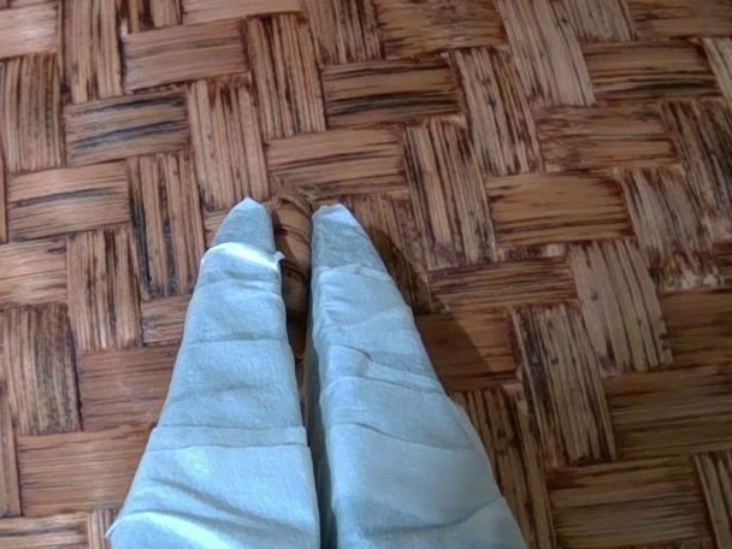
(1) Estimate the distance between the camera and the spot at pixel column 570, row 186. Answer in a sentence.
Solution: The distance from the camera to the spot at pixel column 570, row 186 comes out to 0.162 m.
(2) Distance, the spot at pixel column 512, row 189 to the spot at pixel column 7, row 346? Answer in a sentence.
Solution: Measured in 3D, the distance from the spot at pixel column 512, row 189 to the spot at pixel column 7, row 346 is 0.105 m.
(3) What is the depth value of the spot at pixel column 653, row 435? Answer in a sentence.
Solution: From the viewpoint of this photo, the spot at pixel column 653, row 435 is 0.151 m away.
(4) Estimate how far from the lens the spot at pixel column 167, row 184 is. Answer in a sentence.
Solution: Relative to the camera, the spot at pixel column 167, row 184 sits at a depth of 0.158 m.
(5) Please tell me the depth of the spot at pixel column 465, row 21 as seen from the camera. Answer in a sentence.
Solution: In this image, the depth of the spot at pixel column 465, row 21 is roughly 0.173 m.
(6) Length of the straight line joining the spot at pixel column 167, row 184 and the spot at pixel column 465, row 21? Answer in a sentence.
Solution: The spot at pixel column 167, row 184 and the spot at pixel column 465, row 21 are 0.072 m apart.
